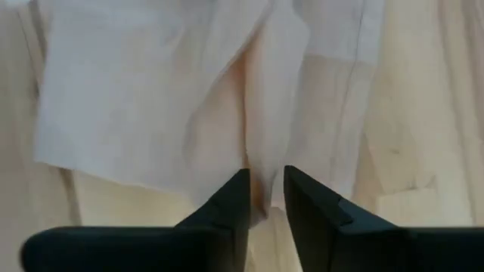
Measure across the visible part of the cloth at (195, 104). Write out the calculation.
Real size ≈ 24.7 cm
Opposite edges: (39, 104), (365, 104)
Apparent size = 365 − 39 = 326 px
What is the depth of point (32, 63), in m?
0.202
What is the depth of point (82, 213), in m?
0.193
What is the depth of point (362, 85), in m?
0.161
